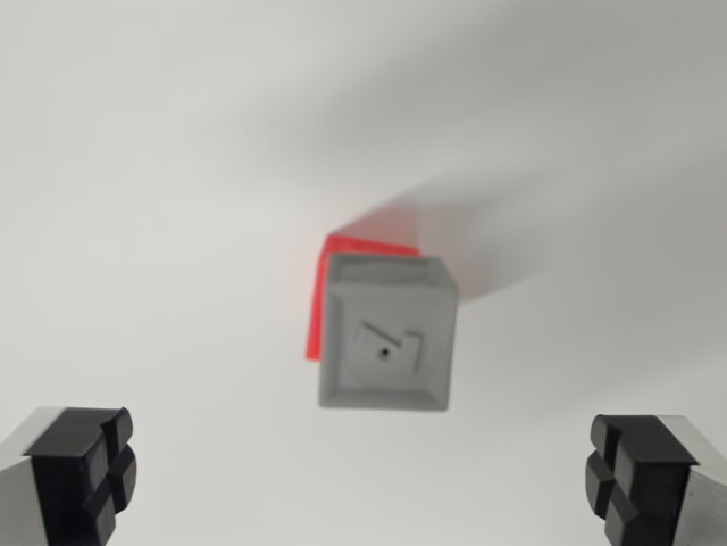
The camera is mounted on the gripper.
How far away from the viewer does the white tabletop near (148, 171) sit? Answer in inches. ~12.4 inches.
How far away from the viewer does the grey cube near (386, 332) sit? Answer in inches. ~9.0 inches.
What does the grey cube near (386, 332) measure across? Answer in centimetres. ~5.1 centimetres.
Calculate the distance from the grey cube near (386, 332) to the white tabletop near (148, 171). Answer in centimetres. ~17.4 centimetres.
